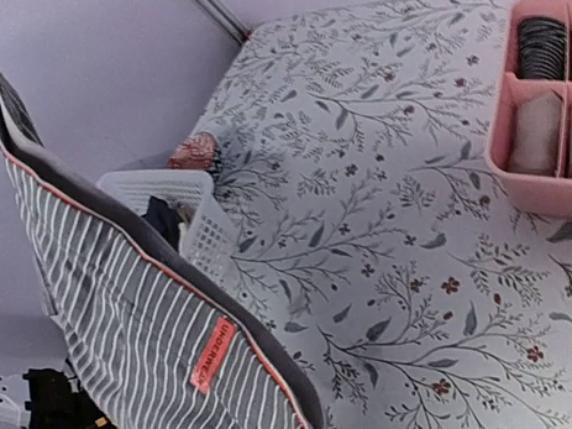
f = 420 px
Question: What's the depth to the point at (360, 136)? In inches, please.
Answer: approx. 20.8 in

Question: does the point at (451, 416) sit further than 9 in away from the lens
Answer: yes

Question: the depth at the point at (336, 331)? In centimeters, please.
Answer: approx. 42.4 cm

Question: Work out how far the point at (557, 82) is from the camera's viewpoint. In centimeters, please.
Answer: approx. 32.0 cm

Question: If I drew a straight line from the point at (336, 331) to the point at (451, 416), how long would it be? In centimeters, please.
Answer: approx. 15.0 cm

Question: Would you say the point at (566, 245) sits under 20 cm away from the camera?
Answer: no

